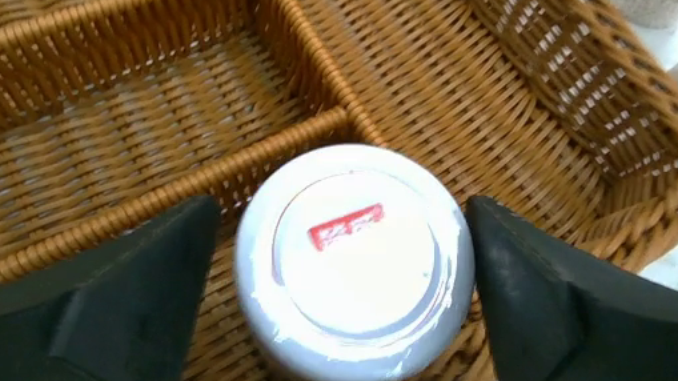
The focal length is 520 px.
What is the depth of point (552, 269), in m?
0.09
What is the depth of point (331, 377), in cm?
11.9
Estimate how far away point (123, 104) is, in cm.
24.2
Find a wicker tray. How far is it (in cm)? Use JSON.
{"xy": [183, 5], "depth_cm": 22.3}
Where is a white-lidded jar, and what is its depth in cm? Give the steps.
Location: (354, 259)
Edge pixels: (238, 282), (472, 251)
Size in the image = sqrt((472 - 238)^2 + (282 - 251)^2) = 236 px
Physical size: about 5.9 cm
Distance from the camera = focal length * physical size / size in the image = 520 * 5.9 / 236 = 13.0 cm
